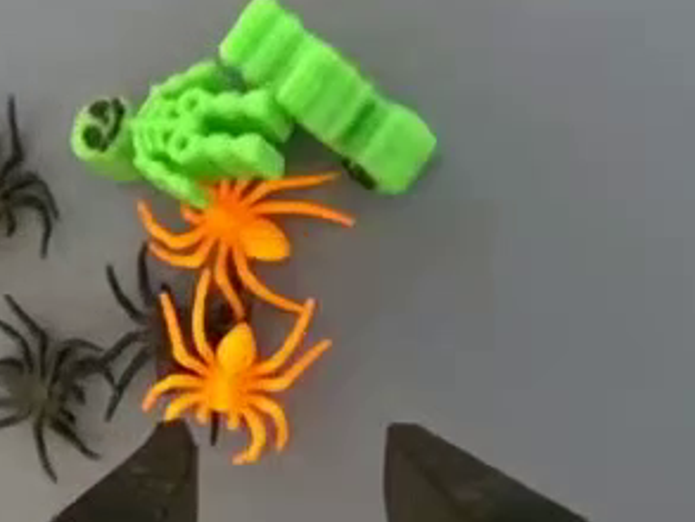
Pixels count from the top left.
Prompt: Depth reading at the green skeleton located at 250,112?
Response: It's about 11.2 centimeters away.

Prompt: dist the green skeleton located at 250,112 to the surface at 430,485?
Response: They're about 5.8 centimeters apart.

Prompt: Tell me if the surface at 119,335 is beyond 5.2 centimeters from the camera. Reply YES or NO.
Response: YES.

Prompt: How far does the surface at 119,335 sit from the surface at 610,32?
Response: Somewhere around 8.9 centimeters.

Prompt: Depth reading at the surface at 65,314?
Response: It's roughly 13.0 centimeters from the lens.

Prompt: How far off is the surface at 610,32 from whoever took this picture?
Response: 12.2 centimeters, roughly.

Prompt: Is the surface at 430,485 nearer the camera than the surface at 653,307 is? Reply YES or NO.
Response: YES.

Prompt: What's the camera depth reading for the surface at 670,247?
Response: The surface at 670,247 sits about 12.4 centimeters away.

